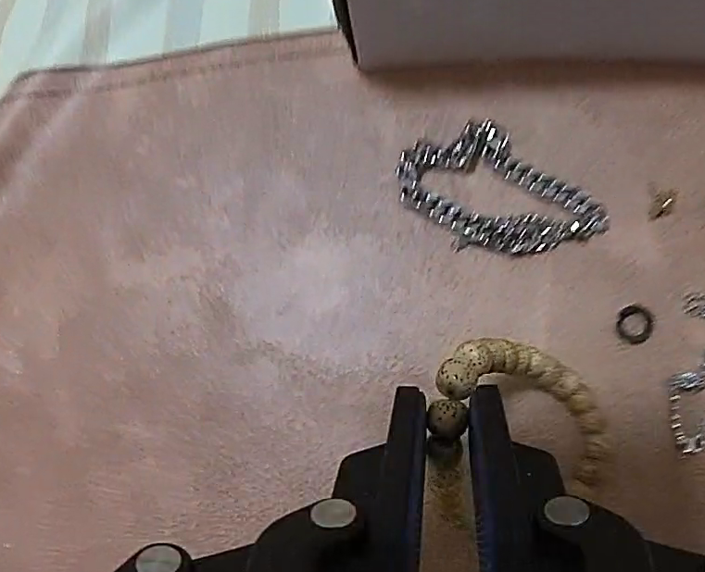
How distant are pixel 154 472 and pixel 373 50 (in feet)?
0.634

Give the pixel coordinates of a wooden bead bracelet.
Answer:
(553,381)

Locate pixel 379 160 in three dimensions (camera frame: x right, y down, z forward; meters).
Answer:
(0.010, -0.050, 0.222)

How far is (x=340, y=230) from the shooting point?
21.9cm

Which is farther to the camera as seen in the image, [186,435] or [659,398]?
[186,435]

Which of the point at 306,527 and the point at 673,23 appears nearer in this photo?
the point at 306,527

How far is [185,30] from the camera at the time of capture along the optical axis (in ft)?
0.804

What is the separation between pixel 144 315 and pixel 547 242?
16.3 centimetres

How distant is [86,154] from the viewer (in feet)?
0.783

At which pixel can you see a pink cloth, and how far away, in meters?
[161, 318], 0.221 meters

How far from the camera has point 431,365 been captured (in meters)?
0.206

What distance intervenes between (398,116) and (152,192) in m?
0.109

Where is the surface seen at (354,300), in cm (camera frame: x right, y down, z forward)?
(0.1, 0.5, 21.3)

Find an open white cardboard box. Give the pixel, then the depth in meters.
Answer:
(578, 6), 0.193 meters

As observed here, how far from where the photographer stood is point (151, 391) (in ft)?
0.711

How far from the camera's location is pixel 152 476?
21.1cm

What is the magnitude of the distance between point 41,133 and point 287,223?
0.457ft

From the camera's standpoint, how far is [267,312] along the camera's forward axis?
216 millimetres

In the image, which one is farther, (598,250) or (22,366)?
(22,366)

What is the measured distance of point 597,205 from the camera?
0.207 m

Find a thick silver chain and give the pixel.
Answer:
(497,203)
